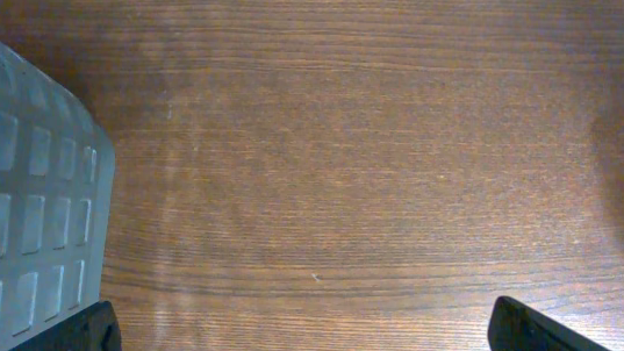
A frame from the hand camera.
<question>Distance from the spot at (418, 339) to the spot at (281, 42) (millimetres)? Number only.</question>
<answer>234</answer>
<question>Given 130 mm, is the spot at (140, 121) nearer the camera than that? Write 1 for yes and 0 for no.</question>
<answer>0</answer>
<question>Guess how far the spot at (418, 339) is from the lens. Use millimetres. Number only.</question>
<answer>256</answer>
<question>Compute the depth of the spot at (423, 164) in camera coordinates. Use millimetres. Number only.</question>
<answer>270</answer>
